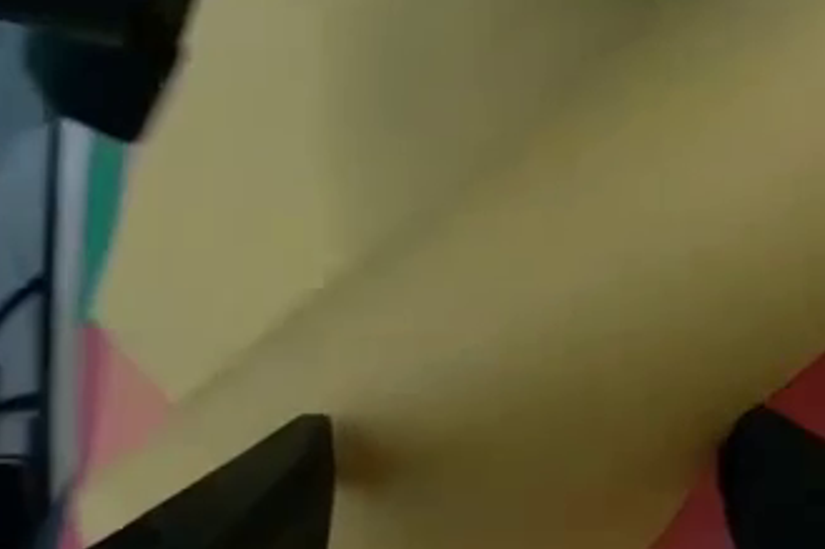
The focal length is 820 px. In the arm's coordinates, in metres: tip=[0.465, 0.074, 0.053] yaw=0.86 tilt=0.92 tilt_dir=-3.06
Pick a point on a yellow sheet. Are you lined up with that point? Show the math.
Yellow sheet: pixel (535, 334)
Going straight down, the gripper lands at: (607, 446)
Offset right in the image ≈ -0.007 m
Offset up in the image ≈ 0.017 m
Image right, in the arm's axes = (cos(yaw), sin(yaw)) = (cos(0.86), sin(0.86)) = (0.652, 0.758)
Image up, in the arm's axes = (-sin(yaw), cos(yaw)) = (-0.758, 0.652)
Move = offset right × image right + offset up × image up = -0.007 × (0.652, 0.758) + 0.017 × (-0.758, 0.652) = (-0.017, 0.006) m
Goal = tip + move = (0.465, 0.074) + (-0.017, 0.006) = (0.448, 0.080) m
Length of the move = √((-0.017)² + 0.006²) = 0.018 m
Lined up (within 0.02 m)? 0.018 < 0.02, so yes
